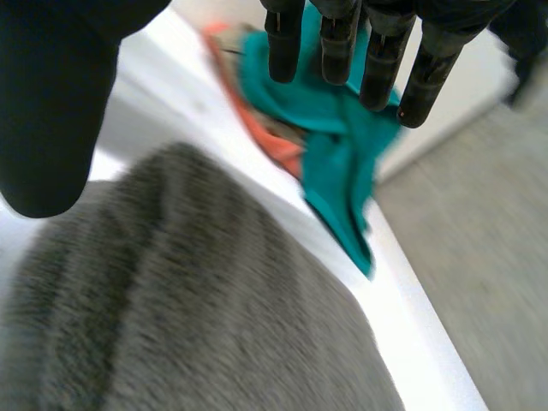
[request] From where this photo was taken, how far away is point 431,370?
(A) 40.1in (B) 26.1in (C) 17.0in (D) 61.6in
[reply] C
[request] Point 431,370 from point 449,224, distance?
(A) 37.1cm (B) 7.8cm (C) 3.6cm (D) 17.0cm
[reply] A
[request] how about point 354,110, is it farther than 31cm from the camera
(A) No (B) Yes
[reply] B
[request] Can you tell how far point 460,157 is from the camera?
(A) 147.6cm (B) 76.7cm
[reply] B
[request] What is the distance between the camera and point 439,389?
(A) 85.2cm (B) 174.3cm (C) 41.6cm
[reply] C
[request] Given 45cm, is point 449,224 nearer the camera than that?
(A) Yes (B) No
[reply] B
